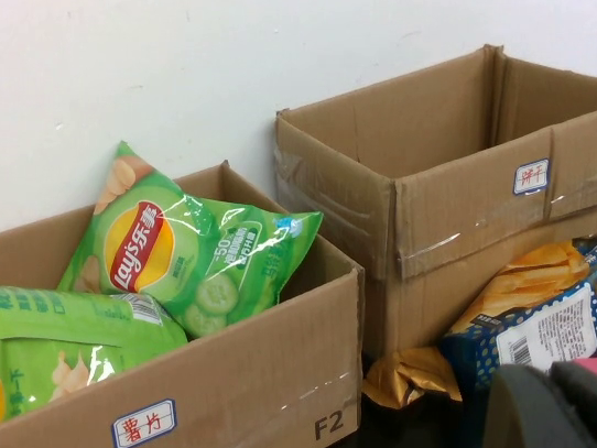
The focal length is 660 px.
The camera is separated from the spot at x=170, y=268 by 18.6 in.
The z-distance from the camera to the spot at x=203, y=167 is 23.3 in.
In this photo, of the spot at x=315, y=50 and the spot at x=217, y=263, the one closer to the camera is the spot at x=217, y=263.
